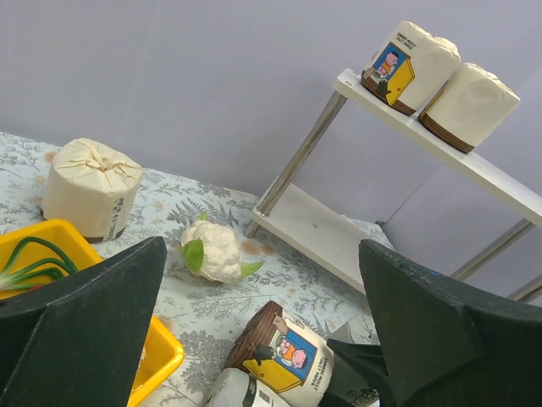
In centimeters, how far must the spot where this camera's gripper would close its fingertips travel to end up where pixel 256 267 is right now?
43.2

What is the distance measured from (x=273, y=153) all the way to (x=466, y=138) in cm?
38.9

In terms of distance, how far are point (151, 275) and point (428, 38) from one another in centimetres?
53.2

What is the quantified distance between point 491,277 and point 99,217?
0.839 meters

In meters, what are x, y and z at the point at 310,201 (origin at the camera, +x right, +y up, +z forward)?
(0.109, 0.012, 0.786)

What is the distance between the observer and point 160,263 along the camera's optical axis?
14.5 cm

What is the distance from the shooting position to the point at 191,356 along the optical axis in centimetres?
44.5

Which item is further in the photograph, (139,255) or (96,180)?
(96,180)

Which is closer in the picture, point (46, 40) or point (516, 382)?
point (516, 382)

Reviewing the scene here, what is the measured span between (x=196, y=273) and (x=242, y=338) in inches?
5.03

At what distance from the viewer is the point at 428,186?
96.6 cm

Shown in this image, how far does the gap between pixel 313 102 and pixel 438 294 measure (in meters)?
0.684

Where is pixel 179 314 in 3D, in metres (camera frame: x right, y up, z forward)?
(-0.123, -0.156, 0.482)

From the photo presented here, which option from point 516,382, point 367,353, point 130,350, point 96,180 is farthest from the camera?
point 96,180

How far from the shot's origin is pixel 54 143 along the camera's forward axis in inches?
24.40

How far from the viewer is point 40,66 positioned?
537 millimetres

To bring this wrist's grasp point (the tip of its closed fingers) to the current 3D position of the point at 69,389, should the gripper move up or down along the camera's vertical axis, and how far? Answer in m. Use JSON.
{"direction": "down", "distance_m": 0.026}

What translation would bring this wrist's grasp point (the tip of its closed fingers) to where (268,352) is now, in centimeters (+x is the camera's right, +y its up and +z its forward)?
(0.6, -15.4, 24.1)

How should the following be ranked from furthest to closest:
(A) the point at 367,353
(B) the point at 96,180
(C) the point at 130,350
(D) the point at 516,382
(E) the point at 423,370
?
(B) the point at 96,180, (A) the point at 367,353, (C) the point at 130,350, (E) the point at 423,370, (D) the point at 516,382

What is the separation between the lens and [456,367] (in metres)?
0.075

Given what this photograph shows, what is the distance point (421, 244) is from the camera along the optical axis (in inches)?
37.43

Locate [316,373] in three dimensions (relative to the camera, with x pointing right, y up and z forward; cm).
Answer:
(6.2, -20.0, 39.5)

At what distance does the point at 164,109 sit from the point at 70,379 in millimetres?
626

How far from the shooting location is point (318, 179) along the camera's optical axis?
87.3 cm

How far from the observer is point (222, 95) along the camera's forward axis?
0.656 m

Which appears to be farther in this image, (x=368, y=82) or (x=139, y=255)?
(x=368, y=82)

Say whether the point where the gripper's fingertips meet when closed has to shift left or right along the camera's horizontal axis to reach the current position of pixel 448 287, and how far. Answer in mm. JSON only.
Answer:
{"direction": "right", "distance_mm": 52}
